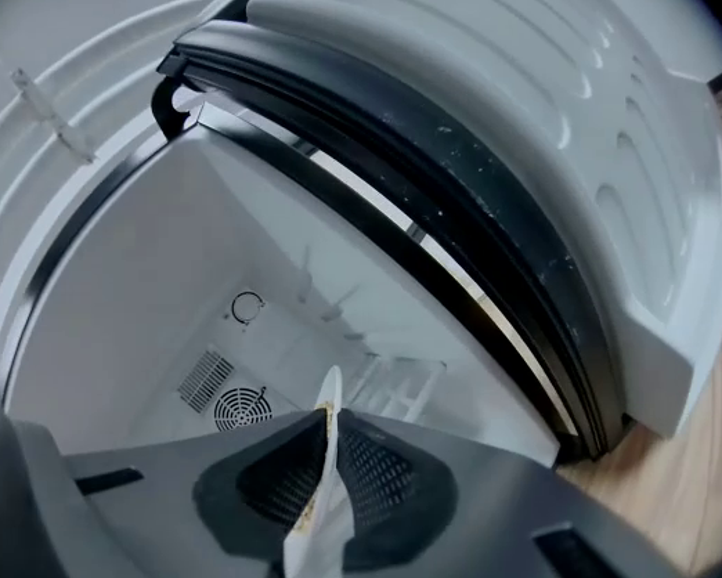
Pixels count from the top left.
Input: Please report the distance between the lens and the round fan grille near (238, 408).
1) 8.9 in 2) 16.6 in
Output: 1) 8.9 in
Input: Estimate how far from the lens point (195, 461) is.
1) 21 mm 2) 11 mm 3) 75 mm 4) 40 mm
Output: 4) 40 mm
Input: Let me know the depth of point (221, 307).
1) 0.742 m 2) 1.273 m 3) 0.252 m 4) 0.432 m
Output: 3) 0.252 m
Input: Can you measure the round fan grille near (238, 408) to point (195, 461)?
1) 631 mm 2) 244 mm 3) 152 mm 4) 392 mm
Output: 2) 244 mm
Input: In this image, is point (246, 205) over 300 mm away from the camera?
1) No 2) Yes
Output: 1) No
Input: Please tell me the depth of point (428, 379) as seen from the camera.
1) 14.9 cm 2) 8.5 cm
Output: 1) 14.9 cm
